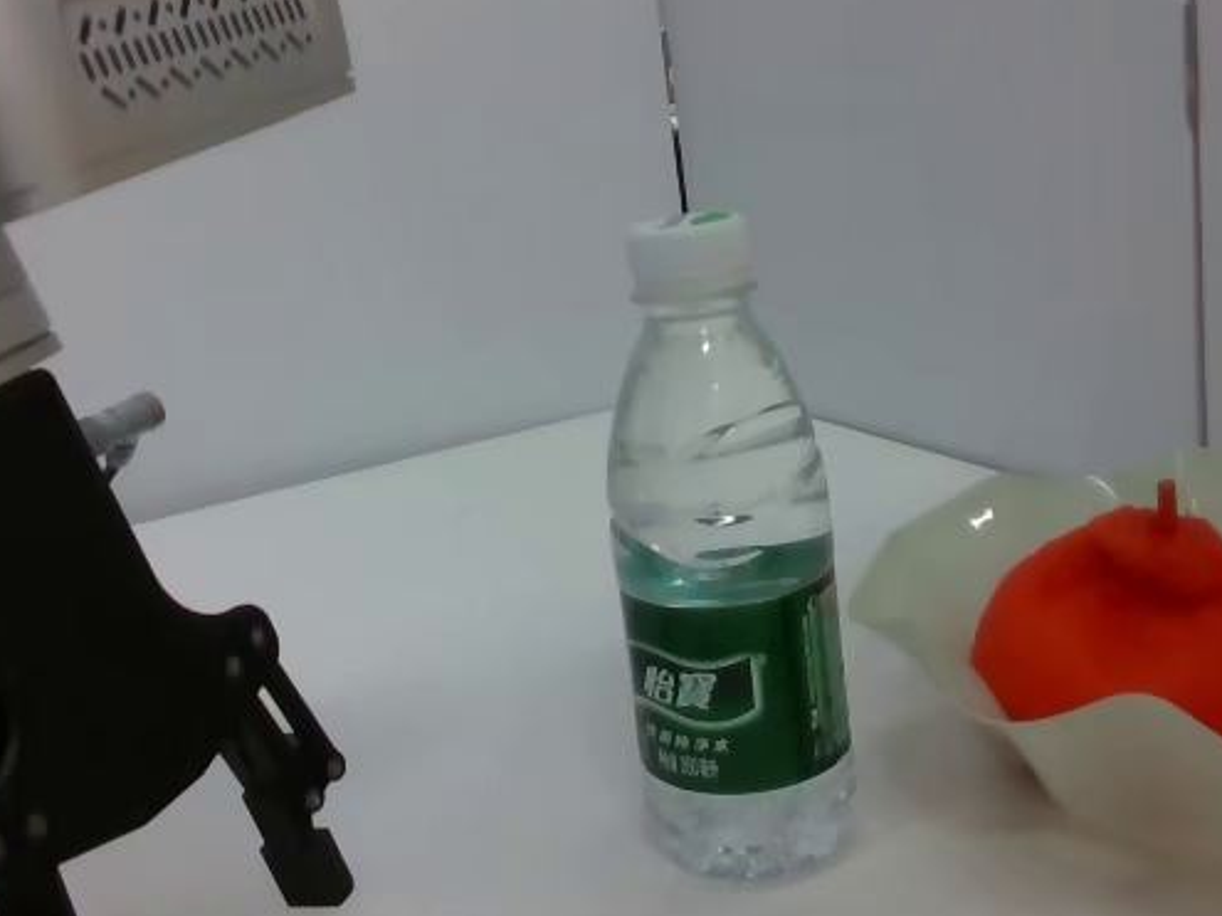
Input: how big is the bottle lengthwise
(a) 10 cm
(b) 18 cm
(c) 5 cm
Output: (b) 18 cm
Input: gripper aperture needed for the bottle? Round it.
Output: 6 cm.
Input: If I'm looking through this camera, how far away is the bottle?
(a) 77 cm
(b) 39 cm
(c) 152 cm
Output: (b) 39 cm
